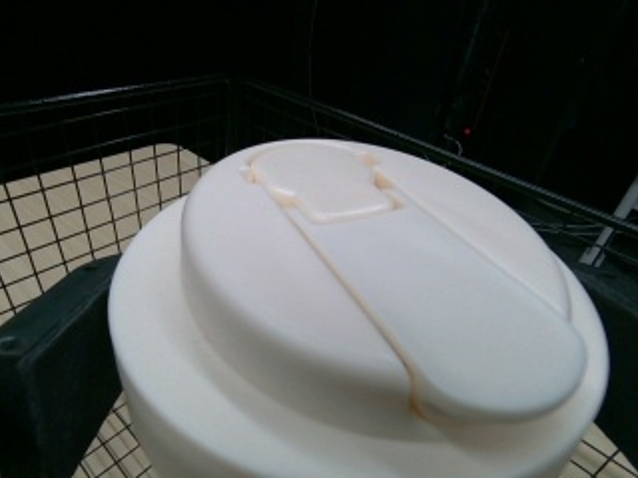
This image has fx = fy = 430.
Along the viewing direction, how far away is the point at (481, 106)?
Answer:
163.4 centimeters
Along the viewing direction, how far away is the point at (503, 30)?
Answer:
147.8 centimeters
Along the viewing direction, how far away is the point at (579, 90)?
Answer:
124.9 centimeters
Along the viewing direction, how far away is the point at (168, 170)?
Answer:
46.8 centimeters
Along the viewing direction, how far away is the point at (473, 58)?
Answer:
156.0 centimeters
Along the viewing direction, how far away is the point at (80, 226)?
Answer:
36.6 centimeters
